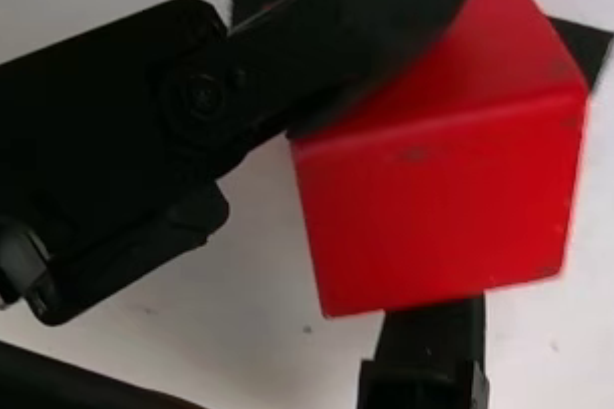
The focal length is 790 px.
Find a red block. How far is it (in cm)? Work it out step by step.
Position in the image: (438, 191)
Edge pixels: (296, 164), (584, 108)
Size in the image = √((584 - 296)² + (164 - 108)²) = 293 px
True size ≈ 4.6 cm
Distance from the camera = focal length · true size / size in the image = 790 · 4.6 / 293 = 12.4 cm
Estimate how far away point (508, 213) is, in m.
0.139
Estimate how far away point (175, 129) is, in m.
0.089
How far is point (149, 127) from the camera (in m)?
0.088
